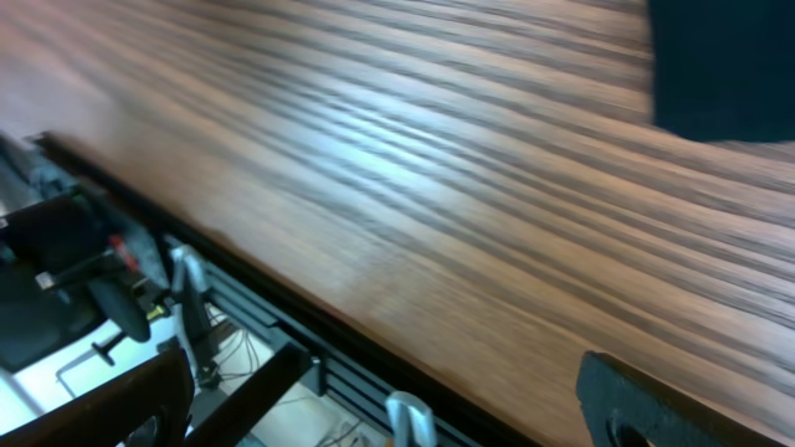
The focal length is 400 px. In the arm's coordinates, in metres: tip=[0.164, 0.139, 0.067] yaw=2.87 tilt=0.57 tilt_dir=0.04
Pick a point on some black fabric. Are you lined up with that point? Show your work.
Black fabric: at (724, 39)
Where the gripper would land: (509, 210)
Gap right in the picture ≈ 0.044 m
Gap up in the picture ≈ 0.065 m
Picture right, in the arm's axes = (cos(yaw), sin(yaw)) = (cos(2.87), sin(2.87)) = (-0.963, 0.268)
Picture up, in the arm's axes = (-sin(yaw), cos(yaw)) = (-0.268, -0.963)
Move = gap right × picture right + gap up × picture up = 0.044 × (-0.963, 0.268) + 0.065 × (-0.268, -0.963) = (-0.060, -0.051) m
New position = tip + move = (0.164, 0.139) + (-0.060, -0.051) = (0.104, 0.088) m
Distance to move = √((-0.060)² + (-0.051)²) = 0.079 m
Lined up (within 0.02 m)? 0.079 ≥ 0.02, so no
